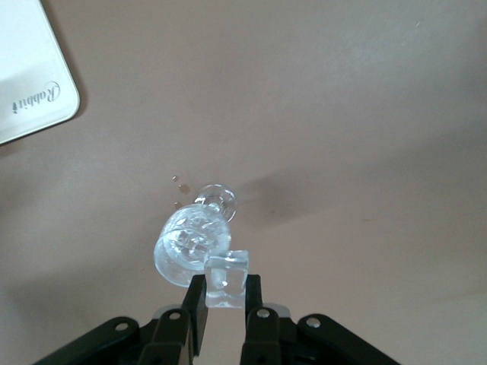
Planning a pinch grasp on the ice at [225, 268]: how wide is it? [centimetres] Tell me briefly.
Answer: Something like 2cm.
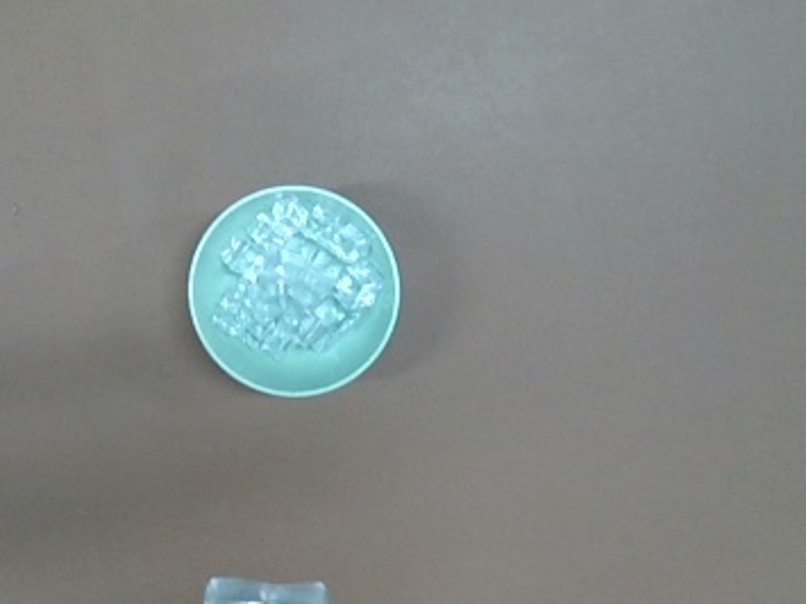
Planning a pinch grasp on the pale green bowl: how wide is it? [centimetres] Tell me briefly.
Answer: Something like 13cm.
